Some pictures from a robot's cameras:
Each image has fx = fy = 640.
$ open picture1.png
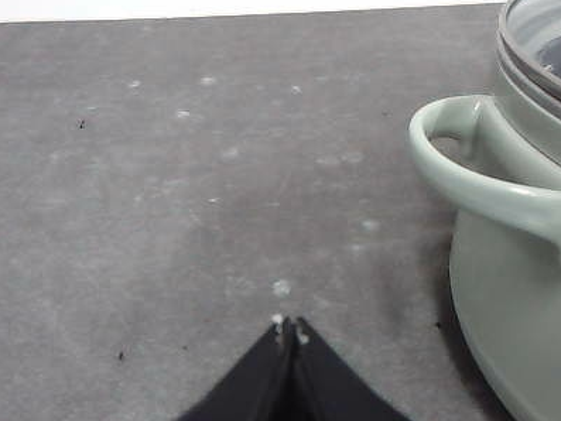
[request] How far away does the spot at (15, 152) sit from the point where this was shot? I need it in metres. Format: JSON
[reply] {"result_m": 0.466}
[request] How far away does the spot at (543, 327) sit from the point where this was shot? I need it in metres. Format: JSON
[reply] {"result_m": 0.199}
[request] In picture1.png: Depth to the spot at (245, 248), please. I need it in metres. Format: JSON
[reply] {"result_m": 0.359}
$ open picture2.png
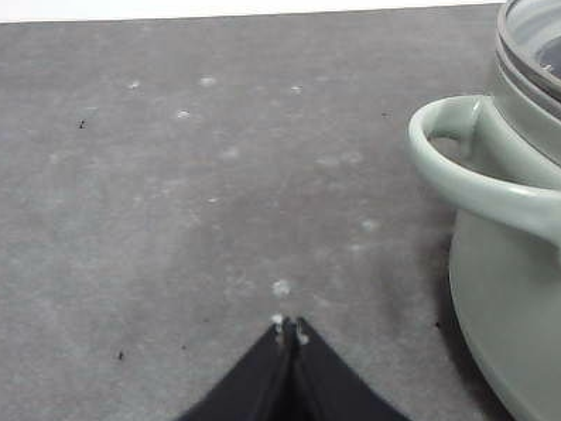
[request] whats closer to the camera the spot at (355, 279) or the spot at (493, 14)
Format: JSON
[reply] {"result": "spot at (355, 279)"}
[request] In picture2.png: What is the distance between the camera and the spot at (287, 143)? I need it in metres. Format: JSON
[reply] {"result_m": 0.464}
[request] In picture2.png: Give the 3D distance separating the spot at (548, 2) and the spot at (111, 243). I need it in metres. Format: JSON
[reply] {"result_m": 0.255}
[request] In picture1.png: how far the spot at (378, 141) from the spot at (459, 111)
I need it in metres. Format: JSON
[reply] {"result_m": 0.237}
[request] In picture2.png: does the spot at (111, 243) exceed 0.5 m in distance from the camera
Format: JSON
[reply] {"result": false}
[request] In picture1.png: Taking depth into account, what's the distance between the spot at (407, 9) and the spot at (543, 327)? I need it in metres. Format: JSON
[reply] {"result_m": 0.589}
